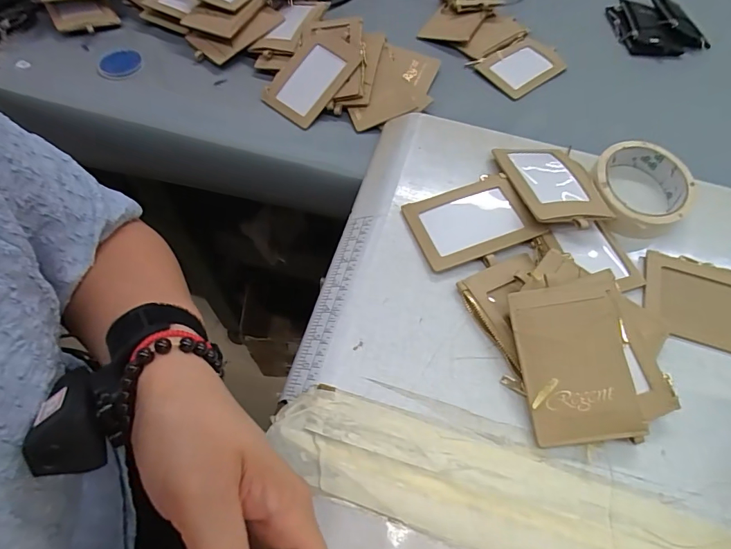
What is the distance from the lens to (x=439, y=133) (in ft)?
1.468

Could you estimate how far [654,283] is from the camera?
362 millimetres

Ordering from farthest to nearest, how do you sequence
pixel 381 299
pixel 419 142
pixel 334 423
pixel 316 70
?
pixel 316 70 > pixel 419 142 > pixel 381 299 > pixel 334 423

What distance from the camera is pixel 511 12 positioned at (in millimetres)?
637

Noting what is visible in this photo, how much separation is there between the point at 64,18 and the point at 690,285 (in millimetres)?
740

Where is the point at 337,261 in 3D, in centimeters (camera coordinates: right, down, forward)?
(-2.6, -1.2, 38.7)

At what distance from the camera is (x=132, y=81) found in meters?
0.504

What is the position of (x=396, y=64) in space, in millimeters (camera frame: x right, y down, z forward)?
(38, -259, 526)

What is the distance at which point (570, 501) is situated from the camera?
286 millimetres

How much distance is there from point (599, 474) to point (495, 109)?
434 mm

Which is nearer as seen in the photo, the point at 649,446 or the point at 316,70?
the point at 649,446

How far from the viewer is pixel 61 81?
0.498 m

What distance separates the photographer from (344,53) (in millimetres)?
497

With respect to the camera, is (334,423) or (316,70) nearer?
(334,423)

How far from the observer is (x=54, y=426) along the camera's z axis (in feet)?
0.681

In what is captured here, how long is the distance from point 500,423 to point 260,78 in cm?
47.2

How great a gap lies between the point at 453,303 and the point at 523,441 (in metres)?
0.114

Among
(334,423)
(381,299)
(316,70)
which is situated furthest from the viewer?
(316,70)

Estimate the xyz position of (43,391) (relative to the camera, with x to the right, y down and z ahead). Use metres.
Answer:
(-0.178, 0.064, 0.235)

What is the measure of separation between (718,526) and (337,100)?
503 millimetres

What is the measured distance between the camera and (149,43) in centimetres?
53.7

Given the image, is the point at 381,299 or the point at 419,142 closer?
the point at 381,299

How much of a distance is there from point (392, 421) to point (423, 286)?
113 millimetres
